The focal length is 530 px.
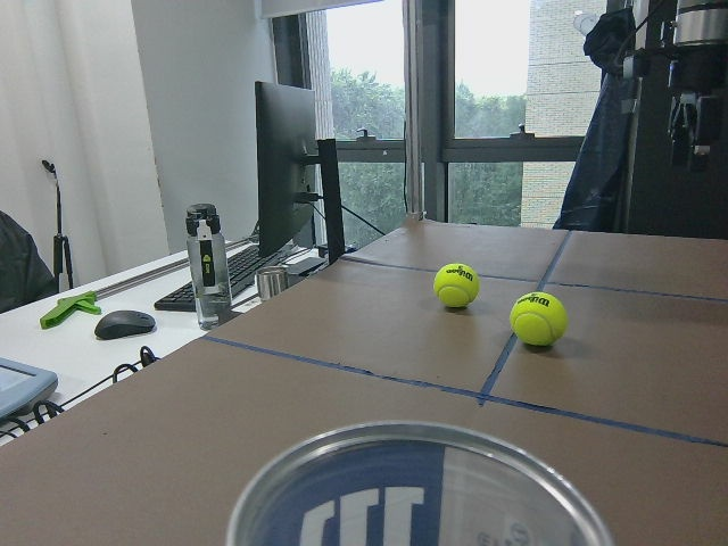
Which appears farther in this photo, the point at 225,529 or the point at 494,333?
the point at 494,333

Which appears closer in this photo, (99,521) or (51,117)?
(99,521)

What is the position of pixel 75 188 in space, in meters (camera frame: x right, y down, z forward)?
(-1.269, -0.386, 2.321)

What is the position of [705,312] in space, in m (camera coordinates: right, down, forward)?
(0.484, 0.051, 0.748)

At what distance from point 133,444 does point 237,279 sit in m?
0.783

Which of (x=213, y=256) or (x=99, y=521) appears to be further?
(x=213, y=256)

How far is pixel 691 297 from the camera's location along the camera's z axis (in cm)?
80.3

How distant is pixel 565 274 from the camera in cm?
93.9

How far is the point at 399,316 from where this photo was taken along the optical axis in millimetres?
782

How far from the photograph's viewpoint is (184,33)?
7.487ft

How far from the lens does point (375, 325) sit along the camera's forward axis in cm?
75.4

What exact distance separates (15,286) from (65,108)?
4.357 ft

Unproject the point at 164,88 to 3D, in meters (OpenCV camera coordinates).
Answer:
(-0.833, -0.783, 2.200)

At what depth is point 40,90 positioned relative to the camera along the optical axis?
218.8cm

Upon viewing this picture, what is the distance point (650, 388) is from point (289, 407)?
0.382 meters

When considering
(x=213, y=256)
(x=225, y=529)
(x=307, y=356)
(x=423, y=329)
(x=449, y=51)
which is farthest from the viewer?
(x=449, y=51)

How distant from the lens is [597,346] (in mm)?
663

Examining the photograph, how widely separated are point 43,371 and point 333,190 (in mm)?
675

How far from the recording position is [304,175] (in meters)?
1.226

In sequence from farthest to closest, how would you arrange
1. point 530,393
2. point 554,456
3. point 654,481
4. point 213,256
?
1. point 213,256
2. point 530,393
3. point 554,456
4. point 654,481

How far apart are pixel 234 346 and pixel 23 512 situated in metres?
0.320

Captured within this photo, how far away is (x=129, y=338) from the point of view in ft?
3.245

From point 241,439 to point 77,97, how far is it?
2249mm
